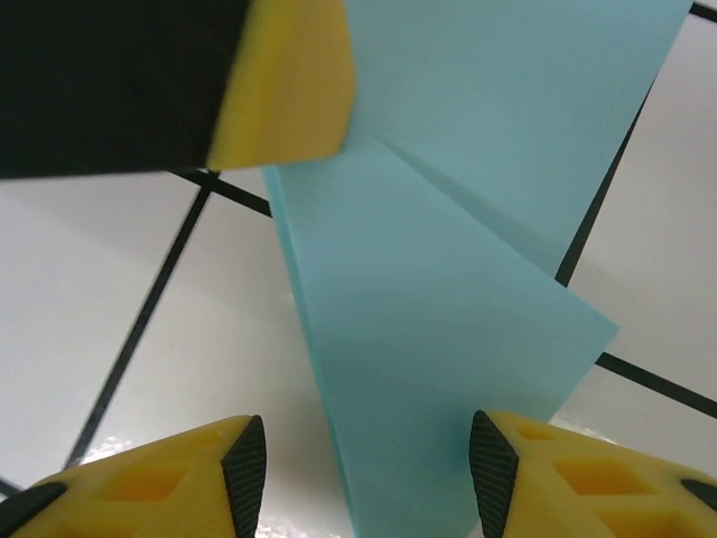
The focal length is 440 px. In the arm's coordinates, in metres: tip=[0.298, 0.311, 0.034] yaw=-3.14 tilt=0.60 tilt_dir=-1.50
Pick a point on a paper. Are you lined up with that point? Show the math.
Paper: pixel (448, 325)
Spot straight below the gripper: (371, 418)
Gap right in the image ≈ 0.021 m
Gap up in the image ≈ 0.024 m
Image right, in the arm's axes = (cos(yaw), sin(yaw)) = (cos(-3.14), sin(-3.14)) = (-1.000, -0.002)
Image up, in the arm's axes = (-sin(yaw), cos(yaw)) = (0.002, -1.000)
Move = gap right × image right + gap up × image up = 0.021 × (-1.000, -0.002) + 0.024 × (0.002, -1.000) = (-0.021, -0.024) m
Goal = tip + move = (0.298, 0.311) + (-0.021, -0.024) = (0.277, 0.287) m
Distance to move = √((-0.021)² + (-0.024)²) = 0.032 m
Lined up (within 0.02 m)? 0.032 ≥ 0.02, so no
